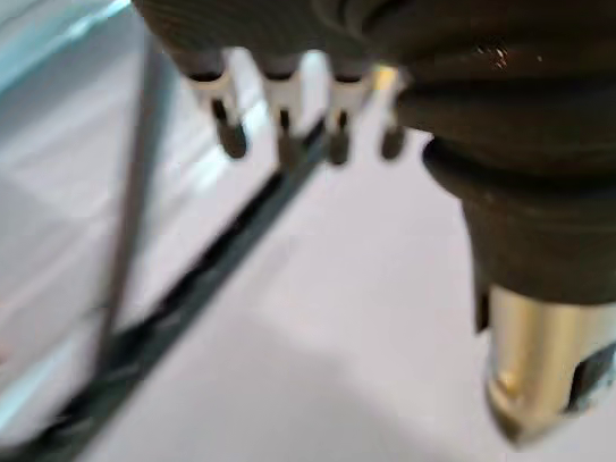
Q: Which is farther away in this picture, pixel x=513, y=91 or pixel x=347, y=143?
A: pixel x=347, y=143
Q: How far is pixel x=209, y=48 to pixel x=513, y=91?
A: 73mm
Q: Give the depth of pixel x=347, y=19 relative to the camera.
A: 65mm
